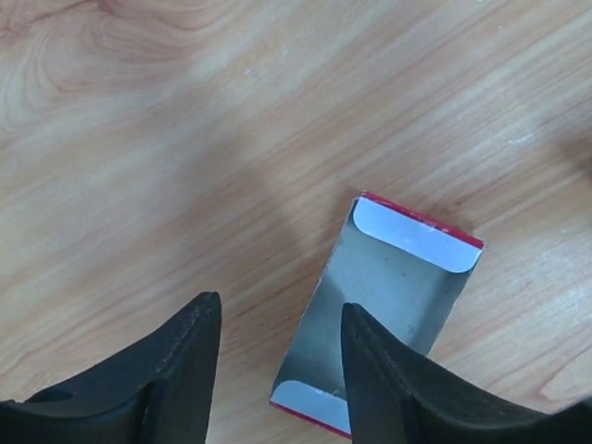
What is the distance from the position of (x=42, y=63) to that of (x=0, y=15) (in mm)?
19

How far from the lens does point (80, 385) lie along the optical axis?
3.03 inches

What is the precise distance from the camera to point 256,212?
0.502 ft

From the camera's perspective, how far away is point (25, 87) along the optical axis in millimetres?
151

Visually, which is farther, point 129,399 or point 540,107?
point 540,107

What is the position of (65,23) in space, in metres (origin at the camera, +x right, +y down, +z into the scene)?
(-0.069, -0.060, 0.148)

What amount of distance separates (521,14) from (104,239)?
14.1cm

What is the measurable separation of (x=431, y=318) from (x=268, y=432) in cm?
6.7

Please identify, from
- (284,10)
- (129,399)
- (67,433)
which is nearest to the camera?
(67,433)

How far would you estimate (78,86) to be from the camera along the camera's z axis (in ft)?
0.49

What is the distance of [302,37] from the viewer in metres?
0.14

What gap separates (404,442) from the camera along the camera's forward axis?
6.5 cm

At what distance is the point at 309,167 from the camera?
0.15 metres

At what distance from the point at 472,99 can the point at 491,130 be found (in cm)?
1.1

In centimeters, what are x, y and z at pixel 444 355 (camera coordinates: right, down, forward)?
(4.7, 4.2, 15.6)

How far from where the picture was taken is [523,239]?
150 mm

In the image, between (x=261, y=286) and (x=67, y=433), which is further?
(x=261, y=286)

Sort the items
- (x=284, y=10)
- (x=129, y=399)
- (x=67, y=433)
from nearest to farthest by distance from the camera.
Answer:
(x=67, y=433) → (x=129, y=399) → (x=284, y=10)

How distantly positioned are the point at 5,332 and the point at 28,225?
3.9 centimetres

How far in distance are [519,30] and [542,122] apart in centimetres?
2.7

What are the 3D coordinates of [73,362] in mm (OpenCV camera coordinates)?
(-76, 48, 163)

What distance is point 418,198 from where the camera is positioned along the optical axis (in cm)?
15.0

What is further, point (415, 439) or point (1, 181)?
point (1, 181)
